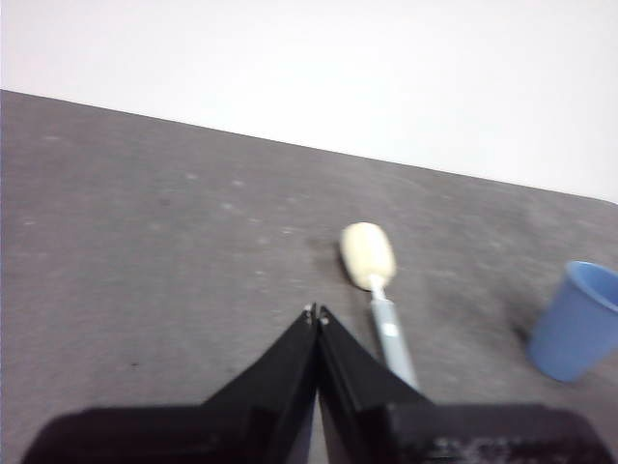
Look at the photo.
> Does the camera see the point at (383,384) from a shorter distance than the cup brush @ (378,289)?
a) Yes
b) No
a) Yes
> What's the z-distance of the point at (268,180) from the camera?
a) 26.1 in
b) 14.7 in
a) 26.1 in
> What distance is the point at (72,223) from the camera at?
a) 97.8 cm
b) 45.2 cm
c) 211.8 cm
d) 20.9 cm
b) 45.2 cm
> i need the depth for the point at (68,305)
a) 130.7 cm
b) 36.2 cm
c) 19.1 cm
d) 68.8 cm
b) 36.2 cm
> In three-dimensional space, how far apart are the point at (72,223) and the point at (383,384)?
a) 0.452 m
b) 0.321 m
a) 0.452 m
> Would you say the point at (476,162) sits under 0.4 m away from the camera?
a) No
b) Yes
a) No
